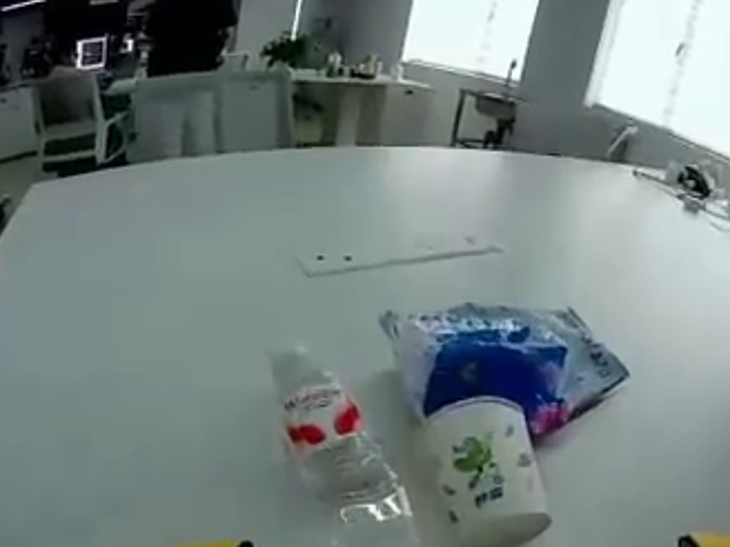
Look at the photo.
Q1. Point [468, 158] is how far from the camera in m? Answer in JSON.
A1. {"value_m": 1.193}

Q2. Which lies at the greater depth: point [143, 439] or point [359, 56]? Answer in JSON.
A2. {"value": "point [359, 56]"}

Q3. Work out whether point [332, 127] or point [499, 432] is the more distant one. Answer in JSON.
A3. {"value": "point [332, 127]"}

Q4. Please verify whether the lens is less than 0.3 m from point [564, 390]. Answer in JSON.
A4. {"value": false}

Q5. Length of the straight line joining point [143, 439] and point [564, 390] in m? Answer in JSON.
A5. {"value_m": 0.346}

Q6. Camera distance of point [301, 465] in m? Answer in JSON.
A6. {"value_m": 0.255}

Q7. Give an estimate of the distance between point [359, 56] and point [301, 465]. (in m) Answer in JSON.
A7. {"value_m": 5.696}

